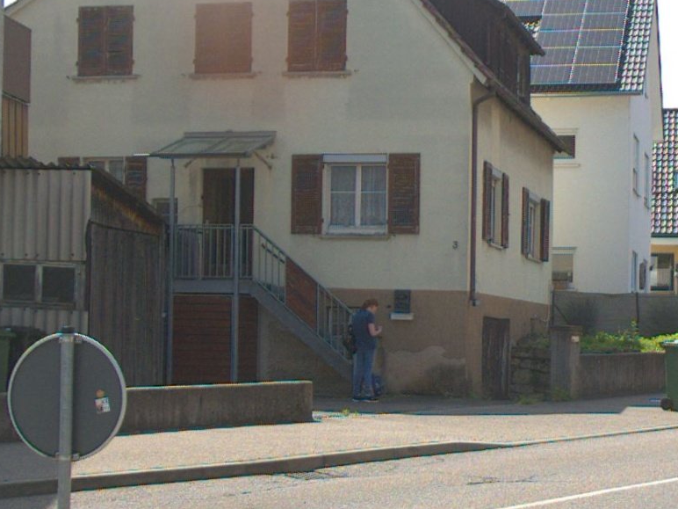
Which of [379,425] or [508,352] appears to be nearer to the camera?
[379,425]

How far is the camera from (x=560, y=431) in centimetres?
1827

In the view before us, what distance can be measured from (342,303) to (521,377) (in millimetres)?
5603

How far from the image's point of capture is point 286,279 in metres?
25.2

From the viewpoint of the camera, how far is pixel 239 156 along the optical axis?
24091mm

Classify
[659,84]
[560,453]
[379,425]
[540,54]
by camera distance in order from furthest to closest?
[659,84]
[540,54]
[379,425]
[560,453]

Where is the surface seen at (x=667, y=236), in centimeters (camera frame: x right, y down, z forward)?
(1094, -60, 4660)

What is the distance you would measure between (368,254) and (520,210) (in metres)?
5.19

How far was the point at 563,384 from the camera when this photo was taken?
2341cm

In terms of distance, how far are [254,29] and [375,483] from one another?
1445cm

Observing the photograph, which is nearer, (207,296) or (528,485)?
(528,485)

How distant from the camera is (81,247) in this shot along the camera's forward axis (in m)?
21.1

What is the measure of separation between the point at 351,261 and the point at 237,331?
232cm

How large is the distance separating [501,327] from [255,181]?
5305 millimetres

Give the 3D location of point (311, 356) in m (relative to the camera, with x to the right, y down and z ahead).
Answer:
(-0.48, 1.70, 25.07)

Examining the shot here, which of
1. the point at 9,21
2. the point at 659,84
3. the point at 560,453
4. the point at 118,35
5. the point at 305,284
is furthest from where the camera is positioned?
the point at 659,84

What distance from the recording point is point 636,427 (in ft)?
62.2

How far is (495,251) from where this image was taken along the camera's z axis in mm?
26331

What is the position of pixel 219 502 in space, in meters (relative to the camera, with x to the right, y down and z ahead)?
(-0.95, 1.88, 11.38)

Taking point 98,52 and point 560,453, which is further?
point 98,52

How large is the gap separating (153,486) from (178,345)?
12.2 metres

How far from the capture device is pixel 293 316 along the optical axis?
24119mm

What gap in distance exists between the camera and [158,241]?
949 inches
